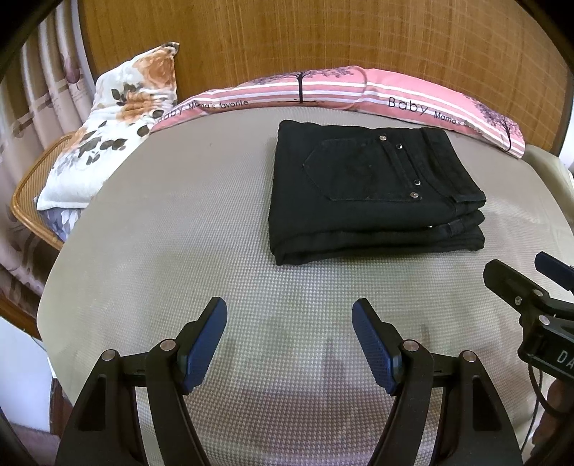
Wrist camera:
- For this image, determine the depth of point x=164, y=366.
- Its depth is about 2.3 inches.
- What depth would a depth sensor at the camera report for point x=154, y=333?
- Somewhere near 6.8 inches.
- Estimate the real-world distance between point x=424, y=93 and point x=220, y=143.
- Just about 17.9 inches.
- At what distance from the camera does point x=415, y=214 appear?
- 7.6 inches or so.
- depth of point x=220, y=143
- Roughly 14.3 inches.
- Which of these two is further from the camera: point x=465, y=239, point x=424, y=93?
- Point x=424, y=93, by depth.
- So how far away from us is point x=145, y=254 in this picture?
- Point x=145, y=254 sits about 9.1 inches away.
